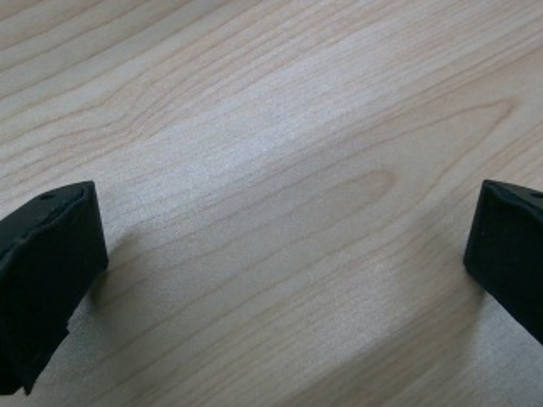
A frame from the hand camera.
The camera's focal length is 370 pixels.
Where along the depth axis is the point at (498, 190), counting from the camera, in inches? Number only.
3.1
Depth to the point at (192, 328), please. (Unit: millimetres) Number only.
91
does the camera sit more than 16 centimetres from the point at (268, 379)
No
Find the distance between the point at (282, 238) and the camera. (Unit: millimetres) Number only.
101
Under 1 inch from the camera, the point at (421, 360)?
No
